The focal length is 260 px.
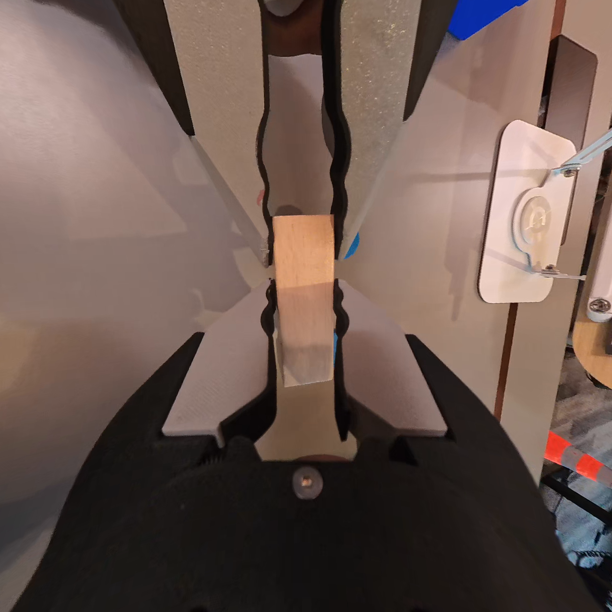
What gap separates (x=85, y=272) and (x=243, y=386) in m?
0.18

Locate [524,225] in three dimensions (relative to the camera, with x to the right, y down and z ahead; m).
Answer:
(0.290, -0.106, 0.340)

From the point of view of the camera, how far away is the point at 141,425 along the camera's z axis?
0.06 meters

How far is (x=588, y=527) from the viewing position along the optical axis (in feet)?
9.13

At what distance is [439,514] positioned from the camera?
0.05 meters

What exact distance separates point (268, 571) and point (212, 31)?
12.2 centimetres

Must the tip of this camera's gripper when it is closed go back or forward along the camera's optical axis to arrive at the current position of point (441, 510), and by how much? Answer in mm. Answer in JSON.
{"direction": "back", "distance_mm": 107}

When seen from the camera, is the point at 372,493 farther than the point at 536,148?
No

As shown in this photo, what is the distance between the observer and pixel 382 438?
0.210ft

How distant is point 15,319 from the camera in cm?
17.3

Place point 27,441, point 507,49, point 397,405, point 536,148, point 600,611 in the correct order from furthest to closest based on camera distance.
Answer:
point 536,148
point 507,49
point 27,441
point 397,405
point 600,611

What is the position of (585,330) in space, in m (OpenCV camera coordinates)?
(0.259, 0.023, 0.238)

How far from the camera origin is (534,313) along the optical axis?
0.40 metres

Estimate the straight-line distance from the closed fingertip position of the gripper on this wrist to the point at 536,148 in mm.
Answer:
402

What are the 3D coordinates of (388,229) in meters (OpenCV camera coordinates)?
(0.088, -0.082, 0.275)

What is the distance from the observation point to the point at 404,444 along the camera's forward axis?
61 mm

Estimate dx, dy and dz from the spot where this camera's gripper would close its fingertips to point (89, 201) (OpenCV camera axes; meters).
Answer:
(-0.149, -0.058, 0.025)

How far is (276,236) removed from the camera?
0.380 feet

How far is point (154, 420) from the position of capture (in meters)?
0.06

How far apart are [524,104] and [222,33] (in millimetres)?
422

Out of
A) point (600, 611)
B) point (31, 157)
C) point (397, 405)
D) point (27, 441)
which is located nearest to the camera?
point (600, 611)

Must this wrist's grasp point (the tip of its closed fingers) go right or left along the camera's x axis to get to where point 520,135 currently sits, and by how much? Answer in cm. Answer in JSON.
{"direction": "right", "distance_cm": 26.8}

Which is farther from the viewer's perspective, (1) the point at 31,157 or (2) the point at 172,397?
(1) the point at 31,157

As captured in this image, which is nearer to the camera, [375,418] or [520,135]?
[375,418]

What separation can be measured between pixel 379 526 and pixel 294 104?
0.893 feet

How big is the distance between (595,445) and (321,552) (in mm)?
3976

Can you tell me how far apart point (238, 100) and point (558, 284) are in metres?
0.55
